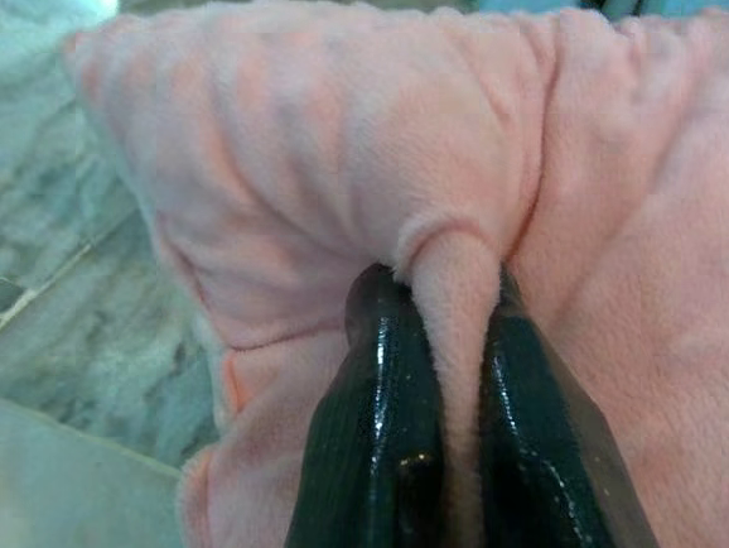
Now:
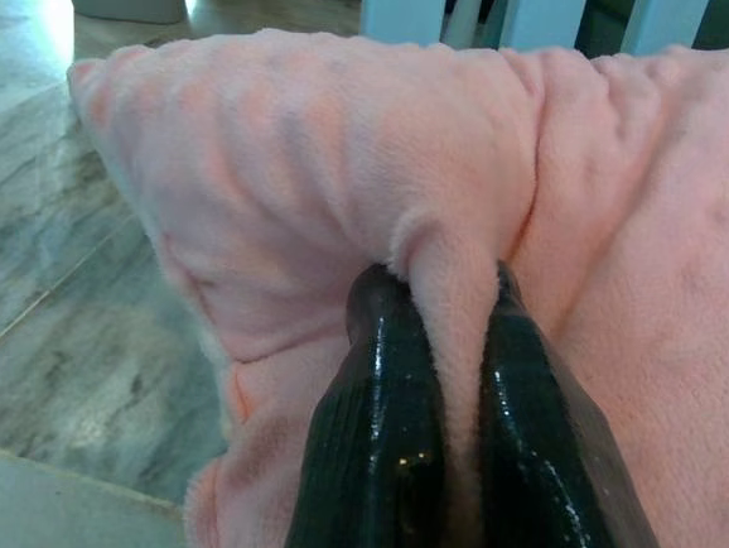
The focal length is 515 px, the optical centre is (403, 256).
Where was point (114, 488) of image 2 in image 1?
[155, 464]
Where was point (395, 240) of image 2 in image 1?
moved
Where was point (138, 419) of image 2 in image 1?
[181, 392]
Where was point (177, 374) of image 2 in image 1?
hidden
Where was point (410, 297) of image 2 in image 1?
on the gripper
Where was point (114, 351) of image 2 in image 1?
[156, 315]
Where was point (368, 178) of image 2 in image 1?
moved
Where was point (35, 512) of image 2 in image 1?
[76, 484]
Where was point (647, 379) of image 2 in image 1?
moved
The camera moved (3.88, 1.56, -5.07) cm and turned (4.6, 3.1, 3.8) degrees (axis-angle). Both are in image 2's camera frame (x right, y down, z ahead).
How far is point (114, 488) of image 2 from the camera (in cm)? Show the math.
Same point in image 1: (155, 464)
Lens distortion: small
Corrected for the turn = (155, 464) rotated by (-4.6, -3.1, -3.8) degrees = (126, 539)
Shift in y = 539 - 488 = 51 px
Pixels from centre = 539 - 256 = 283 px
Depth = (focal length × move down - pixels from centre × move ahead) / shift = (515 × 1.56 - 283 × (-5.07)) / 51 = (803.4 - (-1434.81)) / 51 = 2238.21 / 51 = 43.9 cm
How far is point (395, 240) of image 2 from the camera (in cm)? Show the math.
Same point in image 1: it moved, so can't triangulate
Depth ≈ 7.6 cm
